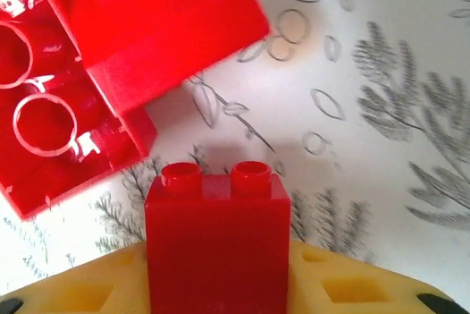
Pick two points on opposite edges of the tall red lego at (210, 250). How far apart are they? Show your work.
Physical size: about 3.1 cm
Edges: (146, 250), (289, 250)
Size in the image = 289 - 146 = 143 px
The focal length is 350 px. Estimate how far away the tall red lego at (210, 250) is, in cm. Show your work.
Distance = focal length * physical size / size in the image = 350 * 3.1 / 143 = 7.6 cm
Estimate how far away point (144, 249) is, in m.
0.085
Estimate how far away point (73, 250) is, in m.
0.101
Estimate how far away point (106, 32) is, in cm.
6.2
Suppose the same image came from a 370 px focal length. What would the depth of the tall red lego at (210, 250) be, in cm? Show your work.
Distance = focal length * physical size / size in the image = 370 * 3.1 / 143 = 8.0 cm
